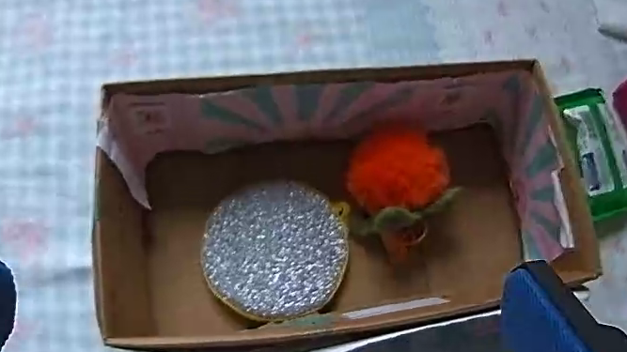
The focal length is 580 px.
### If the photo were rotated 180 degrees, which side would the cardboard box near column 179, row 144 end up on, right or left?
right

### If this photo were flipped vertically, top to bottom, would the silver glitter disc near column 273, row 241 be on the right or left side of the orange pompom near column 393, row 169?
left

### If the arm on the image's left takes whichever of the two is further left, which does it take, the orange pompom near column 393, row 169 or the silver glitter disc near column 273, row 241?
the silver glitter disc

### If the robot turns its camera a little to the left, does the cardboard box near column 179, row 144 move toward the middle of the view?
yes

